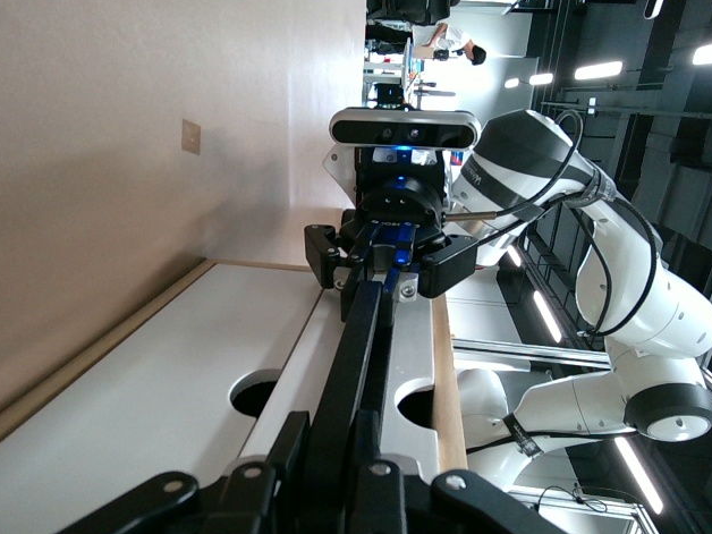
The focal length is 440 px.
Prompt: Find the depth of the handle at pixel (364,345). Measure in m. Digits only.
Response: 0.201

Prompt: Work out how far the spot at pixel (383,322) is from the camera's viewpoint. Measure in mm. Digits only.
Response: 264

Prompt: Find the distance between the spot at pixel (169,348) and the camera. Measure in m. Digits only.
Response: 0.257

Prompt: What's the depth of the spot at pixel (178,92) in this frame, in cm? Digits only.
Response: 31.6

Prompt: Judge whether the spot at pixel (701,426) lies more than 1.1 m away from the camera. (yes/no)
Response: no

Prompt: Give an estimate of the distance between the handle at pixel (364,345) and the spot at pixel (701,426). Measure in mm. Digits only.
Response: 538

